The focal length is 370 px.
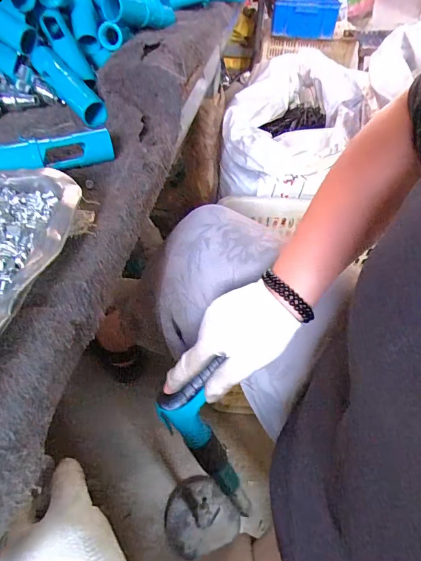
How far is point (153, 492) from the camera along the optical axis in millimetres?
679

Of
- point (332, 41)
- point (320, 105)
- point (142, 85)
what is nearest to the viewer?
point (142, 85)

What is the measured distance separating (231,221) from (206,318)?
0.16 metres

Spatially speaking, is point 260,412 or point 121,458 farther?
point 121,458

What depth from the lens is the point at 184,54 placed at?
19.29 inches

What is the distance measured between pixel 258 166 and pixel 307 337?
45.7cm

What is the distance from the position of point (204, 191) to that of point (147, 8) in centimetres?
44.4

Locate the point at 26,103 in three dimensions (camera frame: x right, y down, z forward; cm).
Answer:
(-21.0, -20.2, 42.2)

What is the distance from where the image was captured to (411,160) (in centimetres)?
32.7

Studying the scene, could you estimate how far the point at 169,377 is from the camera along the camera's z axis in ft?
1.21

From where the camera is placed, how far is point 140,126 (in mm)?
371

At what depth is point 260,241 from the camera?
455mm

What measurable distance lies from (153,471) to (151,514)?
2.81 inches

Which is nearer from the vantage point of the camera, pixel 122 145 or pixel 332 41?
pixel 122 145

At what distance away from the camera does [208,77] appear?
74.2 centimetres

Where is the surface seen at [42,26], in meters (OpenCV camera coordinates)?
(-0.200, -0.301, 0.438)

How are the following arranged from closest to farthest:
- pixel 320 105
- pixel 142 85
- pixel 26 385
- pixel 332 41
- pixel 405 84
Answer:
pixel 26 385 < pixel 142 85 < pixel 405 84 < pixel 320 105 < pixel 332 41

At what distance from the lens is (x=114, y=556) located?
23.6 centimetres

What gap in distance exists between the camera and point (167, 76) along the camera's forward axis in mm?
415

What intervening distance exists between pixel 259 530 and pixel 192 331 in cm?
39.0

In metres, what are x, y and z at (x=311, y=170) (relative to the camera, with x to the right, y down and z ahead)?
(0.219, -0.238, 0.796)

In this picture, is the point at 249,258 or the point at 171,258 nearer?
the point at 249,258

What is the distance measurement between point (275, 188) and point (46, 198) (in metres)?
0.64
